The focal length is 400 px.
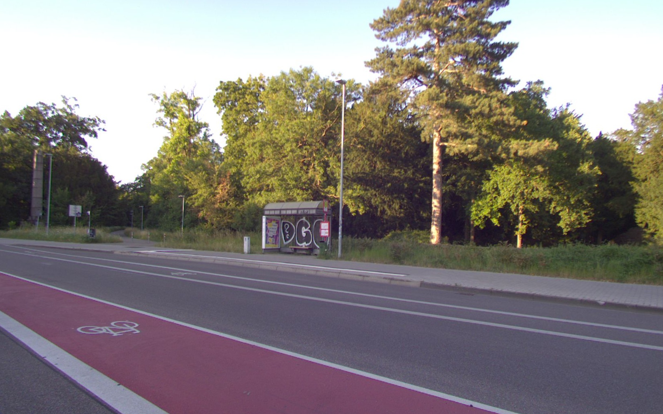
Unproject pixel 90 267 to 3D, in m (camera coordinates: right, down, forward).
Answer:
(-9.30, 2.26, 15.02)

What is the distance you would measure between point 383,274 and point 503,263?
5167 millimetres

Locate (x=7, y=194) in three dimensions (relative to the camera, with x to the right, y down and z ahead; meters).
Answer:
(-44.27, -1.67, 52.75)

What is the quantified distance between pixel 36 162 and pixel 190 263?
2011 inches

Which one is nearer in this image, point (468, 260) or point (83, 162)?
point (468, 260)

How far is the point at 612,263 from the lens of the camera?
14.0 meters

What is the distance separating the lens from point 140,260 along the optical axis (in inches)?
767

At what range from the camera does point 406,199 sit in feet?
149

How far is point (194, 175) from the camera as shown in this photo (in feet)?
133

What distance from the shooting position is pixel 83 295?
860 cm

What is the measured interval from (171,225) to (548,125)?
44.5m

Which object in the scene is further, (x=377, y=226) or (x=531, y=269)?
(x=377, y=226)

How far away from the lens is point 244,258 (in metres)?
19.9

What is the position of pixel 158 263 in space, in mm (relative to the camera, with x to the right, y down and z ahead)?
(-7942, 2507, 18039)

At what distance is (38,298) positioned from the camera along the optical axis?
7953 mm

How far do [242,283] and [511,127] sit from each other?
2979 cm

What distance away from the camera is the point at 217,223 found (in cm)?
3715

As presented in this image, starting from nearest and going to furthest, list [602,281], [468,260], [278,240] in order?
[602,281] < [468,260] < [278,240]

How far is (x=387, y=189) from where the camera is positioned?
4454 cm

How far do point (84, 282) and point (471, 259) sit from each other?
1386 centimetres

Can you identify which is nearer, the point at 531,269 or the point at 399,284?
the point at 399,284

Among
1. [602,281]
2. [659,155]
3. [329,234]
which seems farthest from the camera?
[659,155]

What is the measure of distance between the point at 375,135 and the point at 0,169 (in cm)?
5202
